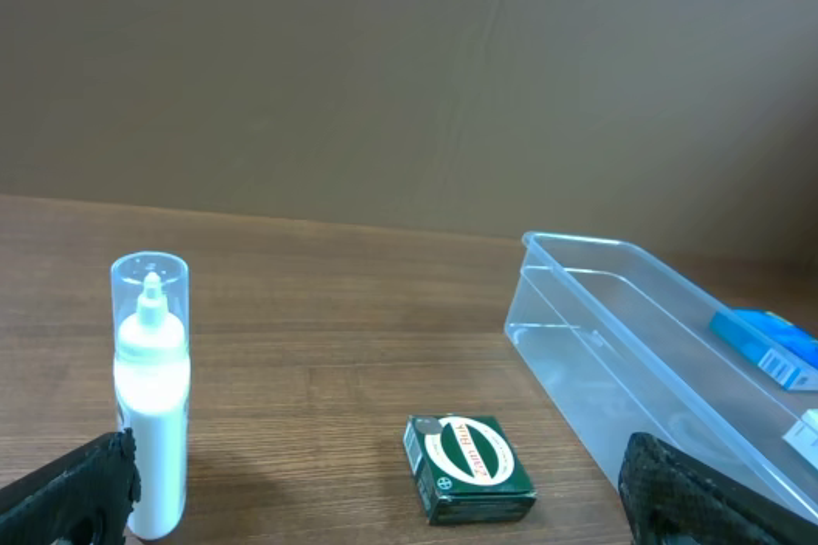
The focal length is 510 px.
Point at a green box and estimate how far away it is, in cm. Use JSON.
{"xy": [468, 473], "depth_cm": 29.1}
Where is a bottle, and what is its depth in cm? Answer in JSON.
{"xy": [152, 364], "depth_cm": 19.9}
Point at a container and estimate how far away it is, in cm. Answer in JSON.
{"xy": [634, 366], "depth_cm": 32.6}
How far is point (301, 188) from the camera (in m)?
0.602
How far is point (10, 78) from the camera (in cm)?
47.8
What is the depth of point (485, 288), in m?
0.563
